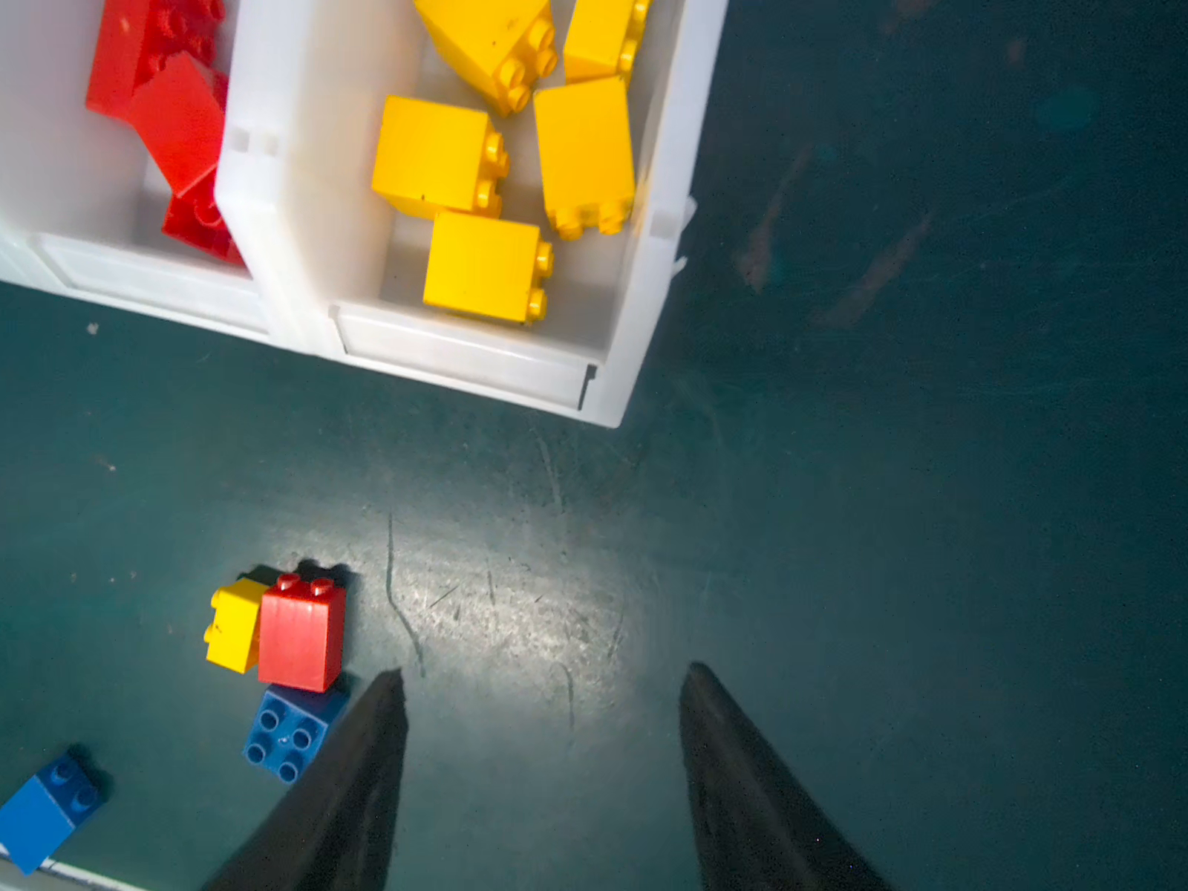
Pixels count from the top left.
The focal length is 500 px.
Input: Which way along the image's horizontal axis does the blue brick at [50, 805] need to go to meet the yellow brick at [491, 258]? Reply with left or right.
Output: Right.
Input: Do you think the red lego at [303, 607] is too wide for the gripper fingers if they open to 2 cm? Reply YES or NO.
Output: YES.
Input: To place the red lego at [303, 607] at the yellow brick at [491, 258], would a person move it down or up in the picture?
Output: Up.
